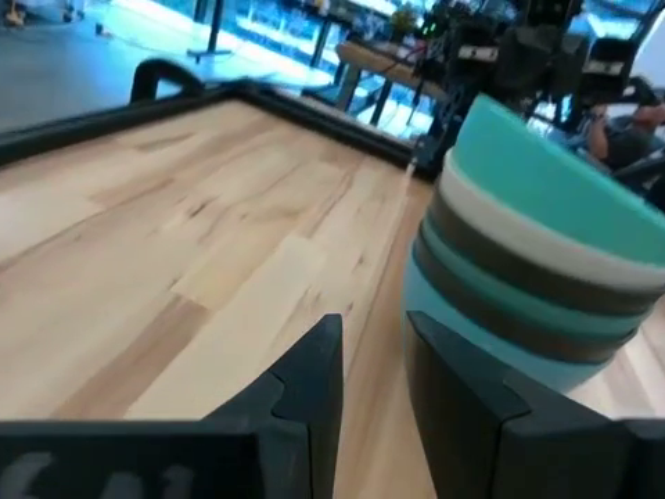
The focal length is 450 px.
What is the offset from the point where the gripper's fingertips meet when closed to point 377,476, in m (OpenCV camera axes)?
(0.015, 0.102, 0.130)

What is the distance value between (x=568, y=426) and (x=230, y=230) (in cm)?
36.5

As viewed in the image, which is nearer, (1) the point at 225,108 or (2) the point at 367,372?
(2) the point at 367,372

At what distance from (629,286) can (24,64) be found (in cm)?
336.8

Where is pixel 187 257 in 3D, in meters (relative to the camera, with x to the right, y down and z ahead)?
(-0.112, 0.006, 0.346)

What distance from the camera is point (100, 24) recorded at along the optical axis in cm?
393.3

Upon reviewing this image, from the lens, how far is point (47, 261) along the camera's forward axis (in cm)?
29.2

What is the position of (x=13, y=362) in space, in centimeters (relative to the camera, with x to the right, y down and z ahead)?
(-16.3, 5.8, 22.5)

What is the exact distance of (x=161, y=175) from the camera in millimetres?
439

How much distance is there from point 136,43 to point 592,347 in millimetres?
4385

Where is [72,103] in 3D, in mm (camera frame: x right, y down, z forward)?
(-1431, -805, 2453)

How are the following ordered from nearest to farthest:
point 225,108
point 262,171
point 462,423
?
point 462,423 → point 262,171 → point 225,108

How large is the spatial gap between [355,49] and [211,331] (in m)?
1.799

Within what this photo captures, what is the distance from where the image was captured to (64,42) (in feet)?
10.676

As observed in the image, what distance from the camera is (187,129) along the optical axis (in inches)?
22.04

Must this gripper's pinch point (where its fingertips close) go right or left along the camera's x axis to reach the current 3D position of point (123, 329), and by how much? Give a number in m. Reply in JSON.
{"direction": "left", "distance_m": 0.135}

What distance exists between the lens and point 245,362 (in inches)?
10.88

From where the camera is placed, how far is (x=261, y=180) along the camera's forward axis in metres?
0.506

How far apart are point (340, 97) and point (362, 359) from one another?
188.1cm

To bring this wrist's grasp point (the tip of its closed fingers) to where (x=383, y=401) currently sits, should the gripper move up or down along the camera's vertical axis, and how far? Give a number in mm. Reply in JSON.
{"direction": "down", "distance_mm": 77}

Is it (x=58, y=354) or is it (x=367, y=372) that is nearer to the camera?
(x=58, y=354)

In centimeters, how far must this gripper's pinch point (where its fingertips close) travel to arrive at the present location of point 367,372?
20.5

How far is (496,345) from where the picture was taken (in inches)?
9.93

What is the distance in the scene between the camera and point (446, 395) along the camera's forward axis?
0.249 ft

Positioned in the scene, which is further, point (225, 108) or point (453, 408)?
point (225, 108)

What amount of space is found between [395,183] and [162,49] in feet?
12.795

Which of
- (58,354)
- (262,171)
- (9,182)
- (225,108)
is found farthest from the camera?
(225,108)
